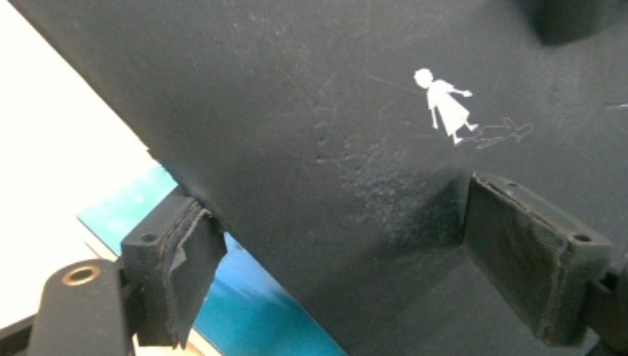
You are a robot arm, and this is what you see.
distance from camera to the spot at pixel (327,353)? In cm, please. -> 15.6 centimetres
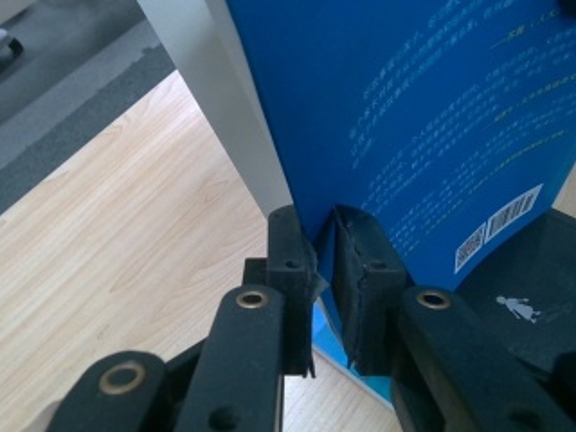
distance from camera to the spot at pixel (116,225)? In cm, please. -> 40.4 centimetres
